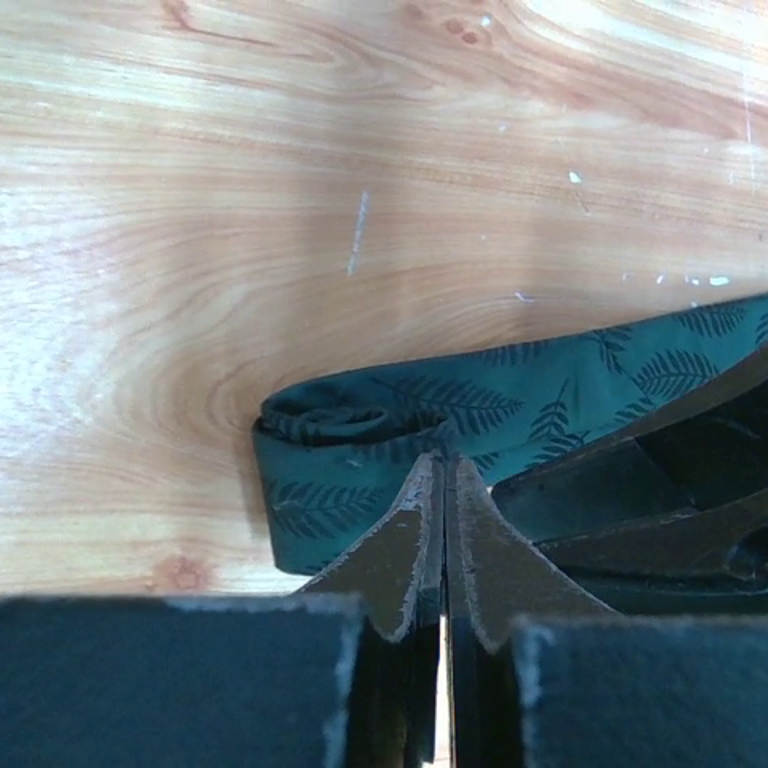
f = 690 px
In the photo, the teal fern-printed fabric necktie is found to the right of the gripper.
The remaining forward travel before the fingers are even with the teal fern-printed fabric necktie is 0.045 m.
